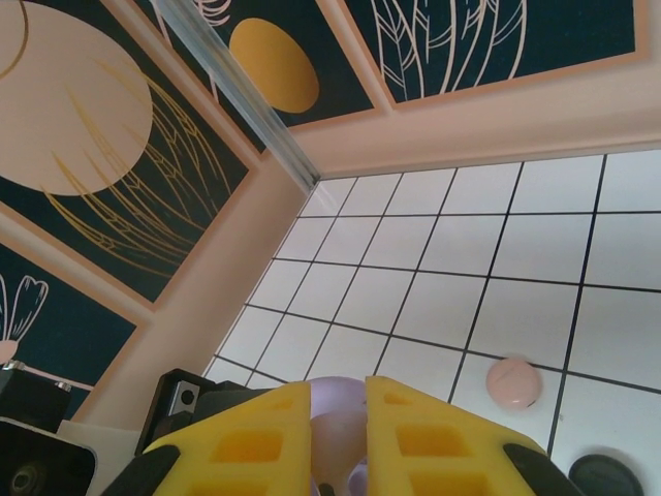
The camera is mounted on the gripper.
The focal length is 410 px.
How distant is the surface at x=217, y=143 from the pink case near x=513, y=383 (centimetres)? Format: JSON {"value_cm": 61.6}
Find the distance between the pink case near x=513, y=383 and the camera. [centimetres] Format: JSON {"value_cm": 38.7}
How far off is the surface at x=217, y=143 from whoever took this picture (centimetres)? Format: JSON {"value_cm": 74.5}
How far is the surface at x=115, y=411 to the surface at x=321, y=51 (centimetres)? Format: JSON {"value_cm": 64.3}
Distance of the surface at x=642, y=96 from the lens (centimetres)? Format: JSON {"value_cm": 47.4}
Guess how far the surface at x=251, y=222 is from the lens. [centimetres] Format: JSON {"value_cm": 80.6}
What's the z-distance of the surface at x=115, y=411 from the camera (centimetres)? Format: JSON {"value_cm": 62.7}
